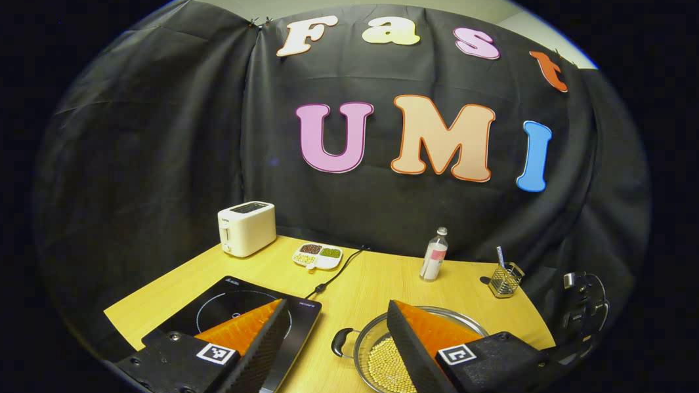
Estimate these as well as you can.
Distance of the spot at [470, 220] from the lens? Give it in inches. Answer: 25.7 in
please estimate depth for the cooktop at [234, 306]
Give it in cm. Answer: 31.7 cm
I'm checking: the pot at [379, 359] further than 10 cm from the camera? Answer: yes
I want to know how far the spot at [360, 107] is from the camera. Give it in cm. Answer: 67.9 cm
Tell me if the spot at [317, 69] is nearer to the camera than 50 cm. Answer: no
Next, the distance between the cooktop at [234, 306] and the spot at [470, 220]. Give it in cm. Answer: 75.7 cm
